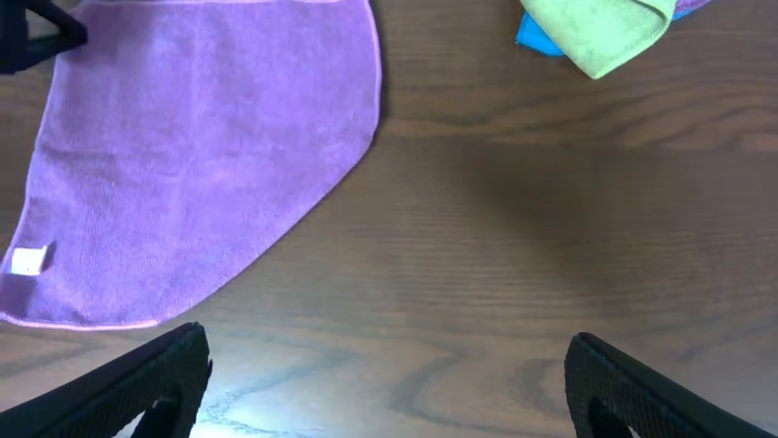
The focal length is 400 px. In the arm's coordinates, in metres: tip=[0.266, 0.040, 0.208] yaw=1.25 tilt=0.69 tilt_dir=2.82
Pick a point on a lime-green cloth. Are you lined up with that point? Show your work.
Lime-green cloth: at (603, 31)
Where the gripper would land if lowered straight down: (385, 336)
Offset right in the picture ≈ 0.185 m
Offset up in the picture ≈ 0.252 m
Picture right, in the arm's axes = (cos(yaw), sin(yaw)) = (cos(1.25), sin(1.25)) = (0.315, 0.949)
Picture up, in the arm's axes = (-sin(yaw), cos(yaw)) = (-0.949, 0.315)
Move = offset right * picture right + offset up * picture up = 0.185 * (0.315, 0.949) + 0.252 * (-0.949, 0.315) = (-0.181, 0.255) m
New position = tip + move = (0.266, 0.040) + (-0.181, 0.255) = (0.085, 0.295) m
Distance to move = sqrt((-0.181)^2 + 0.255^2) = 0.313 m
Lined up (within 0.02 m)? 0.313 >= 0.02, so no
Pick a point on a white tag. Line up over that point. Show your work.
White tag: at (28, 257)
Where the gripper would land if lowered straight down: (385, 336)
Offset right in the picture ≈ -0.289 m
Offset up in the picture ≈ 0.059 m
Picture right, in the arm's axes = (cos(yaw), sin(yaw)) = (cos(1.25), sin(1.25)) = (0.315, 0.949)
Picture up, in the arm's axes = (-sin(yaw), cos(yaw)) = (-0.949, 0.315)
Move = offset right * picture right + offset up * picture up = -0.289 * (0.315, 0.949) + 0.059 * (-0.949, 0.315) = (-0.147, -0.256) m
New position = tip + move = (0.266, 0.040) + (-0.147, -0.256) = (0.119, -0.216) m
Distance to move = sqrt((-0.147)^2 + (-0.256)^2) = 0.295 m
Already lined up (within 0.02 m)? 0.295 >= 0.02, so no
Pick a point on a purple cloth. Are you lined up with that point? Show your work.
Purple cloth: at (212, 114)
Where the gripper would land if lowered straight down: (385, 336)
Offset right in the picture ≈ -0.153 m
Offset up in the picture ≈ 0.185 m
Picture right, in the arm's axes = (cos(yaw), sin(yaw)) = (cos(1.25), sin(1.25)) = (0.315, 0.949)
Picture up, in the arm's axes = (-sin(yaw), cos(yaw)) = (-0.949, 0.315)
Move = offset right * picture right + offset up * picture up = -0.153 * (0.315, 0.949) + 0.185 * (-0.949, 0.315) = (-0.224, -0.087) m
New position = tip + move = (0.266, 0.040) + (-0.224, -0.087) = (0.042, -0.047) m
Distance to move = sqrt((-0.224)^2 + (-0.087)^2) = 0.240 m
Lined up (within 0.02 m)? 0.240 >= 0.02, so no
